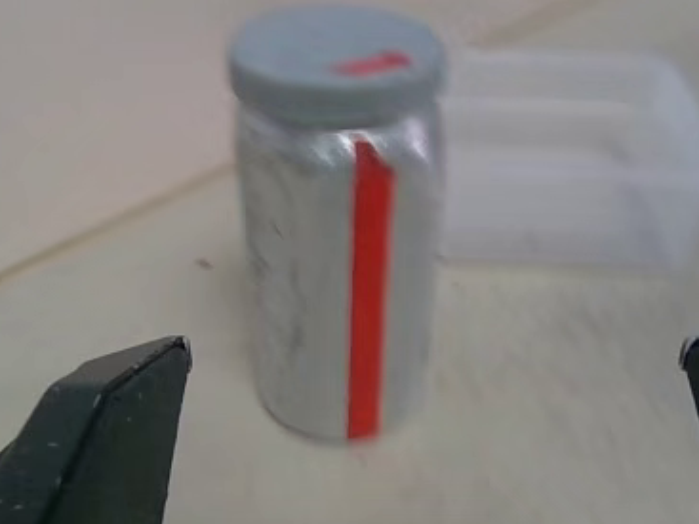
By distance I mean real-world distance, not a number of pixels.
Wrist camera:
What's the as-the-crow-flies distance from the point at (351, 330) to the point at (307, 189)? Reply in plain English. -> The segment joining the point at (351, 330) and the point at (307, 189) has a length of 3.9 centimetres.
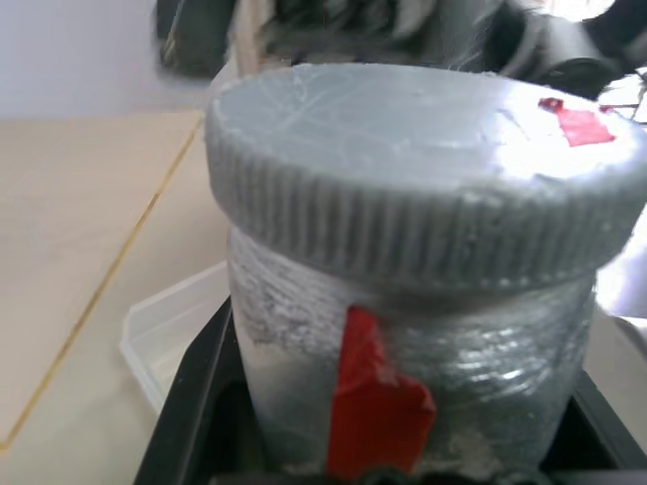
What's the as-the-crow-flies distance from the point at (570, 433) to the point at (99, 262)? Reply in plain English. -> The segment joining the point at (570, 433) and the point at (99, 262) has a length of 34.6 centimetres.
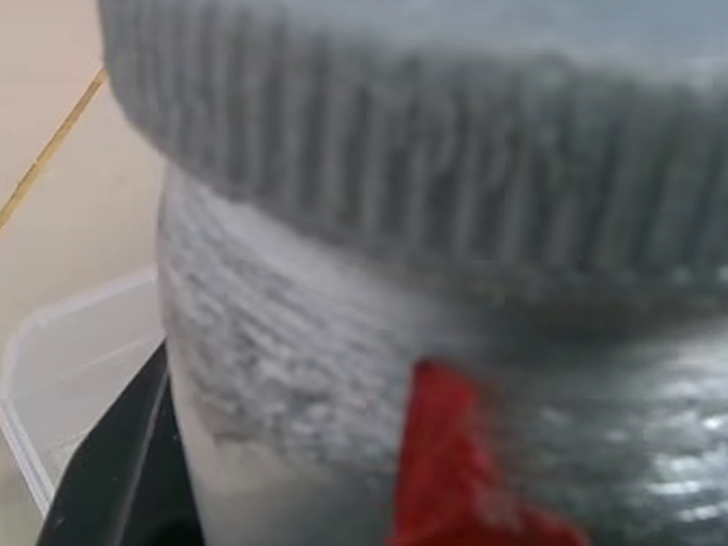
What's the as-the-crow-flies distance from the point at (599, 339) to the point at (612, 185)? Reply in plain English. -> The segment joining the point at (599, 339) and the point at (612, 185) has a length of 1.1 centimetres.
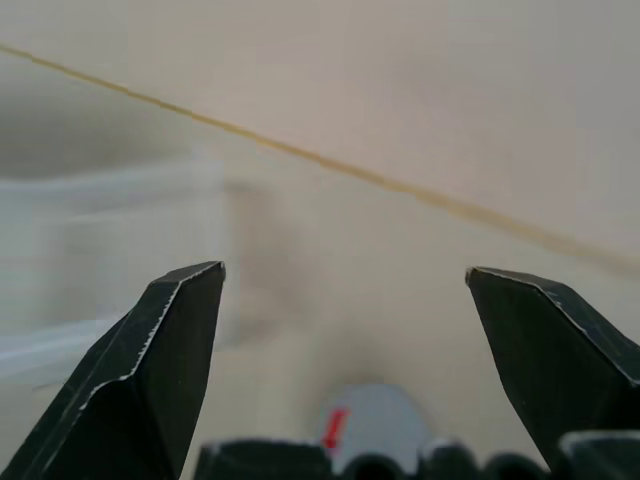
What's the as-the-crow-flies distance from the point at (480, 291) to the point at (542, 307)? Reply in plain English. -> The segment joining the point at (480, 291) and the point at (542, 307) has a length of 2.4 centimetres.
